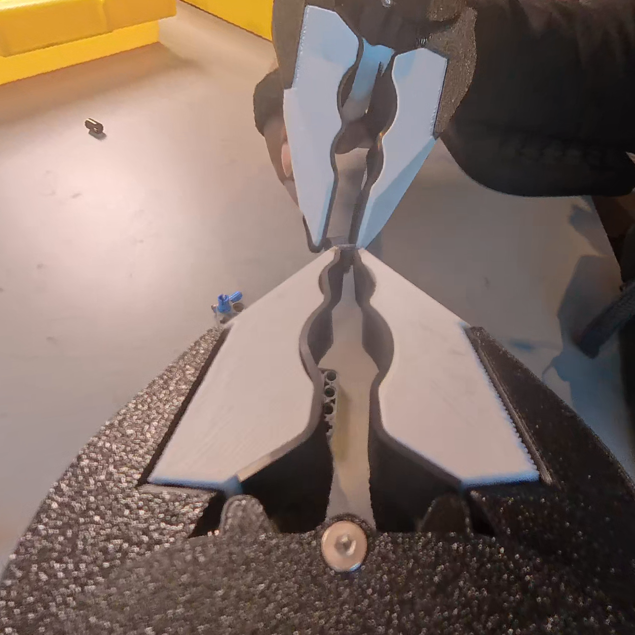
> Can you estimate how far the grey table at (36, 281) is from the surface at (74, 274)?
17 millimeters.
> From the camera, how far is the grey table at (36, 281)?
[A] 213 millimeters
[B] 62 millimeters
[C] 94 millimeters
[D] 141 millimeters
[A]
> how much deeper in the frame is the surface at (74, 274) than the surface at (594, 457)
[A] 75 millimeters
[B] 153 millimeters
[B]
